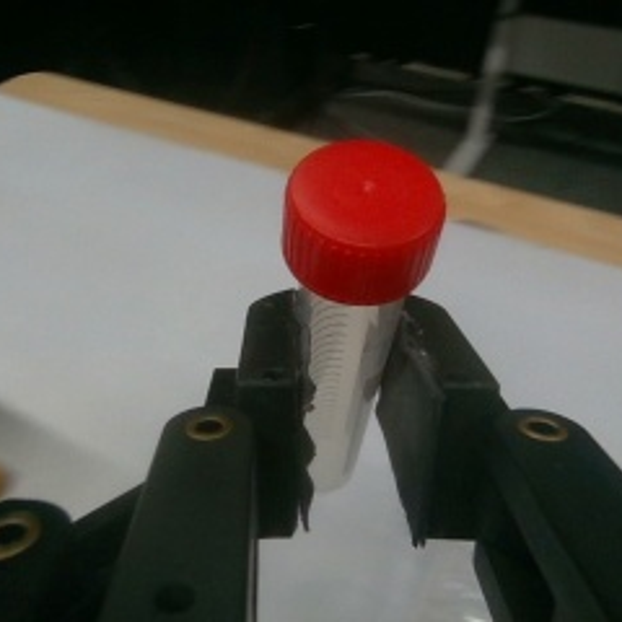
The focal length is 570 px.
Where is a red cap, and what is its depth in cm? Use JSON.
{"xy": [366, 195], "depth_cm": 5.8}
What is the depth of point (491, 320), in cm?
34.8
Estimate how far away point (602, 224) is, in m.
0.451
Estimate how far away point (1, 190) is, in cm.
44.9
